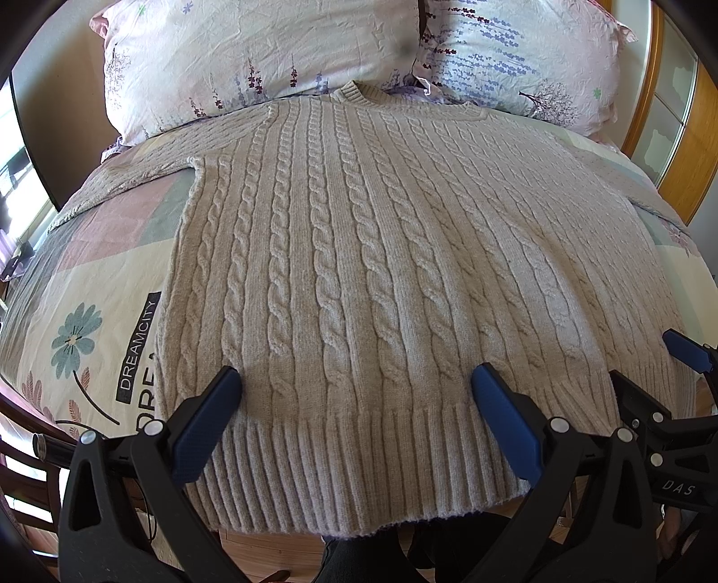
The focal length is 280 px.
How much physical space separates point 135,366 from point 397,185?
0.214 m

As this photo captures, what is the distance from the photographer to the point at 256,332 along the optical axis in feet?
0.415

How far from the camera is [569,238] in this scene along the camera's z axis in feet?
0.561

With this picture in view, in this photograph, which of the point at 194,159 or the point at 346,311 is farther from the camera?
the point at 194,159

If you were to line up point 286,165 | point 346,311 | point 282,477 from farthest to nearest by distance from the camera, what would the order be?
point 286,165, point 346,311, point 282,477

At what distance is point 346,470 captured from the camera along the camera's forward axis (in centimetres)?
9.3

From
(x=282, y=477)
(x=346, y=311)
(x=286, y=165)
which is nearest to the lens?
(x=282, y=477)

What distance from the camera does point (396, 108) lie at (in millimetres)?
299

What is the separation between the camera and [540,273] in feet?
0.476

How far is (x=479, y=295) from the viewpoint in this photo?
137 mm

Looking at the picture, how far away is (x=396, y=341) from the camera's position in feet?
0.407

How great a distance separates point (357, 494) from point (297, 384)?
0.178 ft

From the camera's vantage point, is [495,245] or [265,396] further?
[495,245]

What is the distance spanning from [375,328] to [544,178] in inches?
10.13

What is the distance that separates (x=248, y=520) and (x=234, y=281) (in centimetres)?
12.1

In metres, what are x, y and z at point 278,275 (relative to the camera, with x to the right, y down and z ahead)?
(-0.043, -0.012, 0.144)

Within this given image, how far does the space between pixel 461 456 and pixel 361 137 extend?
265mm

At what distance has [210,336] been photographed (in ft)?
0.408

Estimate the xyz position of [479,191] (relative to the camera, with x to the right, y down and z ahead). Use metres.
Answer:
(0.097, -0.085, 0.195)

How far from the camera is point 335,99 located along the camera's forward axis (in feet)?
0.996

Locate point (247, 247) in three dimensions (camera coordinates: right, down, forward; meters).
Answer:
(-0.067, -0.030, 0.156)

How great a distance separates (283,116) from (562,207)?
320 mm

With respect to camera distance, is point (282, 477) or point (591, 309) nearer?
point (282, 477)
